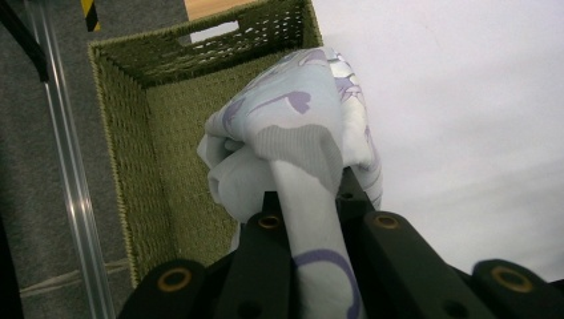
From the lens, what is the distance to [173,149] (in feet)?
1.383

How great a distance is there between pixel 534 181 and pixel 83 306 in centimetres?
134.6

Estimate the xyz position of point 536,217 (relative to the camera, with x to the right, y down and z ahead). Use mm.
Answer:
(362, 82, 407)

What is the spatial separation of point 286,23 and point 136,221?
11.97 inches

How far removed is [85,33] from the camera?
1109 mm

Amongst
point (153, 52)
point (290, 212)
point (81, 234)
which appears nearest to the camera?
point (290, 212)

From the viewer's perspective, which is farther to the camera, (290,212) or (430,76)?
(430,76)

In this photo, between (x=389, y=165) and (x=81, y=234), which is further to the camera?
(x=81, y=234)

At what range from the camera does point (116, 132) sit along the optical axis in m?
0.328

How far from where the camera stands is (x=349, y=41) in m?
0.435

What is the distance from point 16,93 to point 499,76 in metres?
1.525

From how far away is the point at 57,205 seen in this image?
107.4 centimetres

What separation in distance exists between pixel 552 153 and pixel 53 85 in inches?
57.96

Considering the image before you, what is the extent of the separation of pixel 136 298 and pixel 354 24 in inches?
18.44

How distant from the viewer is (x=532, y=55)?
0.427 m

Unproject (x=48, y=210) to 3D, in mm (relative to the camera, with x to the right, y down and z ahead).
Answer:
(-878, 191, 1075)

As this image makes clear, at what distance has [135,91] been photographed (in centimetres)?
40.1

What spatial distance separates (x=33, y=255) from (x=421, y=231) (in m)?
1.324

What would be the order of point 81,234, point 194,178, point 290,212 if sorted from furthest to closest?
point 81,234 → point 194,178 → point 290,212

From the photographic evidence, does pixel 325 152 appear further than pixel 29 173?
No

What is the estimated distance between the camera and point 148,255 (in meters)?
0.329

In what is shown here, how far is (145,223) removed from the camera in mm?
342

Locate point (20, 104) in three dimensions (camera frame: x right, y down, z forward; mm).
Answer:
(-1013, -215, 1110)
